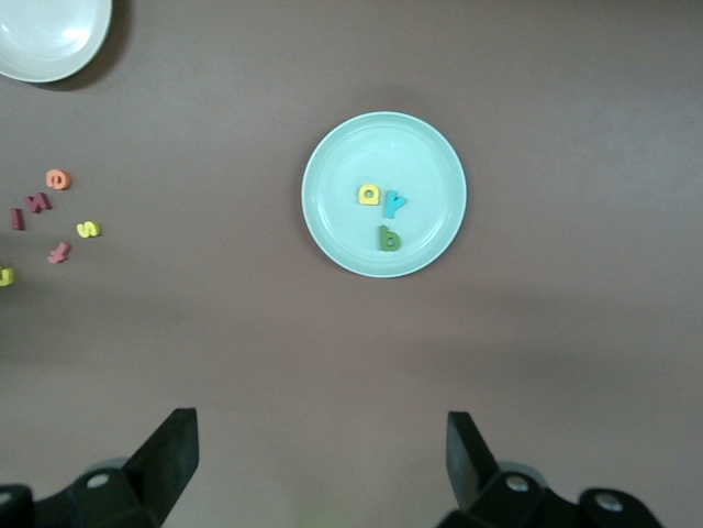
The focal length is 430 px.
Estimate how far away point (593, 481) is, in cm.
61.1
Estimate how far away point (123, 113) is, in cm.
53.0
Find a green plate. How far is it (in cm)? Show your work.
Position in the image: (389, 151)
Edge pixels: (302, 194), (466, 194)
Size in the image = 466 - 302 = 164 px
Physical size ≈ 19.9 cm
Depth = focal length · physical size / size in the image = 430 · 19.9 / 164 = 52.2 cm
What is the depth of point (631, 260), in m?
0.546
